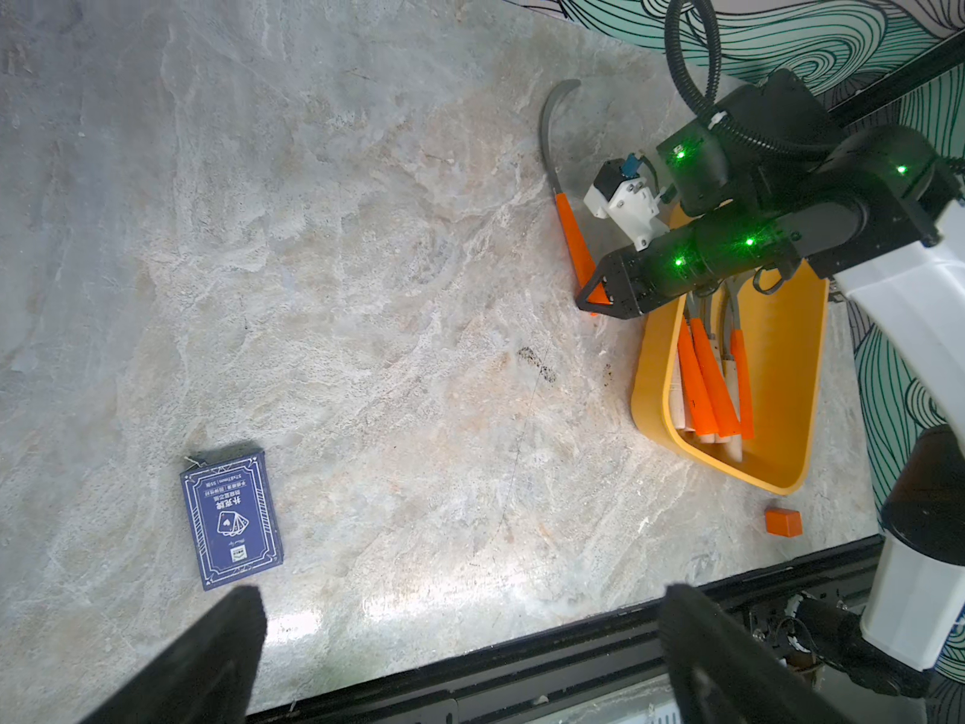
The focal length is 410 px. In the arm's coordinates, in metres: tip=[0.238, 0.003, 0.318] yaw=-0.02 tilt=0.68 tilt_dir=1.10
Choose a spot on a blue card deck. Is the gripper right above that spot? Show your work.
Blue card deck: pixel (230, 520)
Where the gripper would land: (351, 469)
Error right in the image ≈ -0.097 m
Error up in the image ≈ -0.033 m
Image right, in the arm's axes = (cos(yaw), sin(yaw)) = (cos(-0.02), sin(-0.02)) = (1.000, -0.020)
Image up, in the arm's axes = (-sin(yaw), cos(yaw)) = (0.020, 1.000)
Move = error right × image right + error up × image up = -0.097 × (1.000, -0.020) + (-0.033) × (0.020, 1.000) = (-0.098, -0.031) m
Goal = tip + move = (0.238, 0.003) + (-0.098, -0.031) = (0.140, -0.028) m
Length of the move = √((-0.098)² + (-0.031)²) = 0.103 m
Lined up (within 0.02 m)? 0.103 ≥ 0.02, so no
